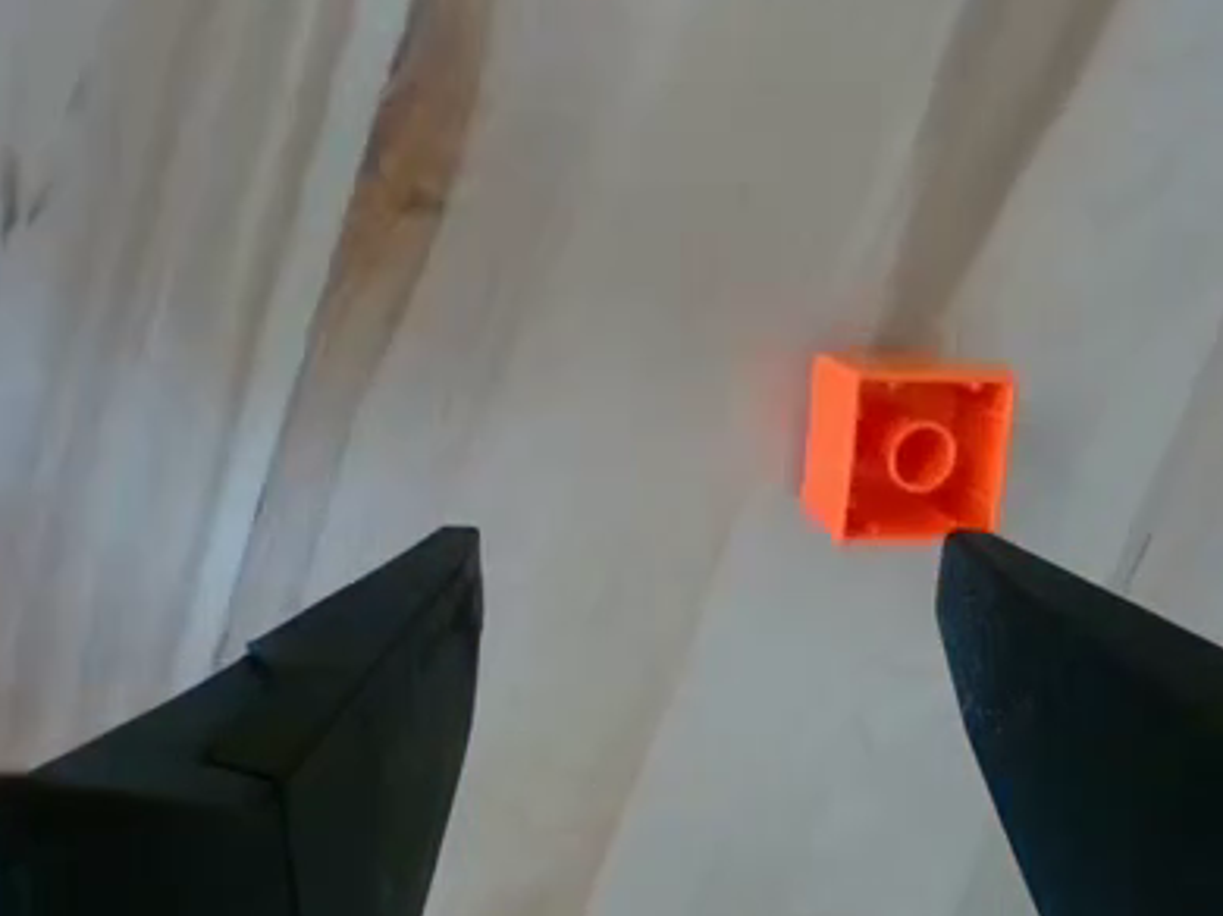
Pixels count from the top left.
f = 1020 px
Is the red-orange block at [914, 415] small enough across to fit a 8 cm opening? yes
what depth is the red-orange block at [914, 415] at 7.3 in
